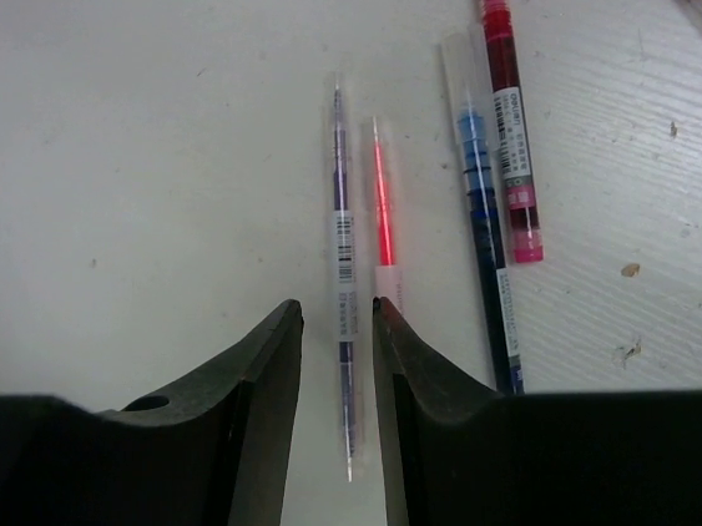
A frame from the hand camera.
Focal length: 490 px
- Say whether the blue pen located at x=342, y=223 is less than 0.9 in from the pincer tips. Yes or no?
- no
